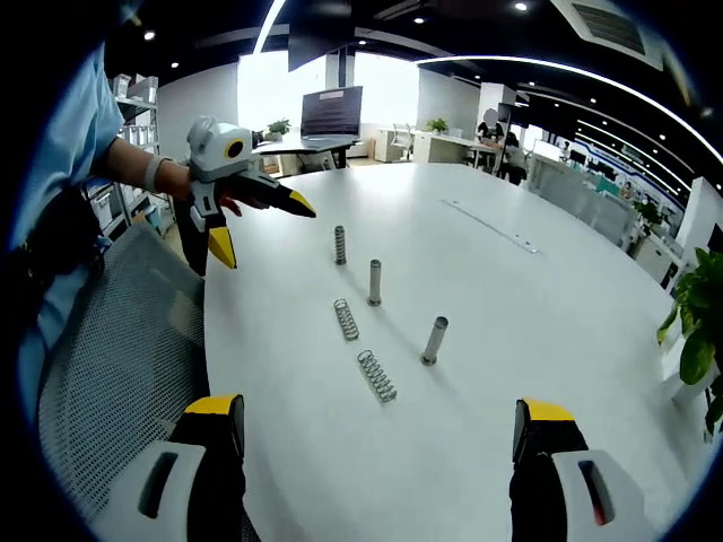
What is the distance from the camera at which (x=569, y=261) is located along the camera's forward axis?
15.91 inches

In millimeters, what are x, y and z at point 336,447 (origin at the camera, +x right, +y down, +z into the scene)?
(-28, 131, 161)

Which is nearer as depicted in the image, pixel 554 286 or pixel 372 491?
pixel 372 491

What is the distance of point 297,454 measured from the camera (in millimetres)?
153

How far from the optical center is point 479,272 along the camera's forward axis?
35.1 cm

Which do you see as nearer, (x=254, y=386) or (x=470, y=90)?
(x=254, y=386)

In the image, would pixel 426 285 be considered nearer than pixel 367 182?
Yes

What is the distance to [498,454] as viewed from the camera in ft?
0.49

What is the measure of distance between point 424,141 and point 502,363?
12.200ft

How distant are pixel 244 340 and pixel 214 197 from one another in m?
0.17

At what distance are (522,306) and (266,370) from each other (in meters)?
0.34

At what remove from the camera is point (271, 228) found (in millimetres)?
446

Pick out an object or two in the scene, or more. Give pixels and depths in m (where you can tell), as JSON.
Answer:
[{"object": "grey mesh chair", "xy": [102, 363]}, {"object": "white power strip", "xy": [489, 226], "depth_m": 0.492}]

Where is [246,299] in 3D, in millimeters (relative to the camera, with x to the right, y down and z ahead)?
(-165, 18, 288)

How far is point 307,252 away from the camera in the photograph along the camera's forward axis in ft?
1.24

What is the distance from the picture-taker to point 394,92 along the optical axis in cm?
319.8

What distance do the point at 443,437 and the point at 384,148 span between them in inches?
176.72

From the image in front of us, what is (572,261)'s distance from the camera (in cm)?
40.7
